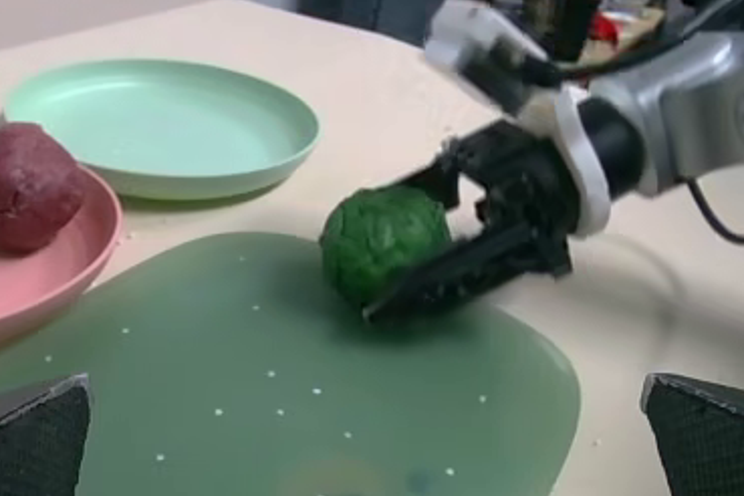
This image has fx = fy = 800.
Query: For a robot that picked up the maroon-pink ball at (17, 180), which way would it carry it to reach the green leafy ball at (384, 230), left or right in the frame?
Result: right
Query: Does the green leafy ball at (384, 230) have a width below 3 centimeters?
Result: no
